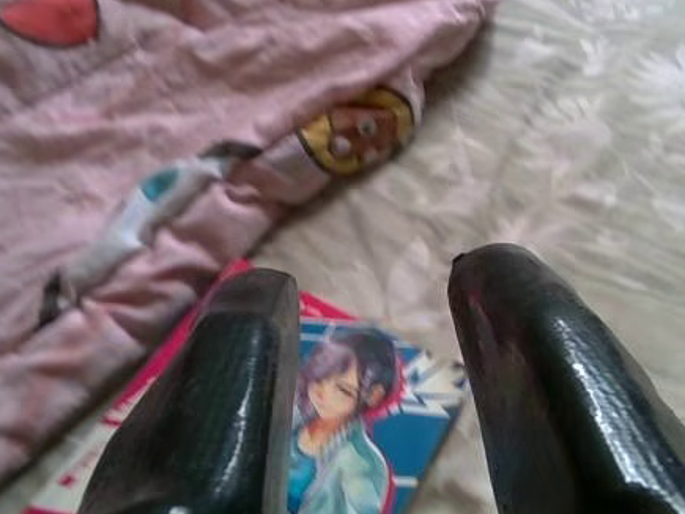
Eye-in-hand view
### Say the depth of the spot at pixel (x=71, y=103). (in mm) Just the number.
421

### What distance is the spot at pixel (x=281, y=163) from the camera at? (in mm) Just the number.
373

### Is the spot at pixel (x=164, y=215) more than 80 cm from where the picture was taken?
nope

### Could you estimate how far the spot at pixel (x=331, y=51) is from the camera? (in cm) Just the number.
41.1

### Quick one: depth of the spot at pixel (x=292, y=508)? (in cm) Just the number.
28.0

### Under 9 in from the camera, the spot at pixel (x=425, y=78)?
nope

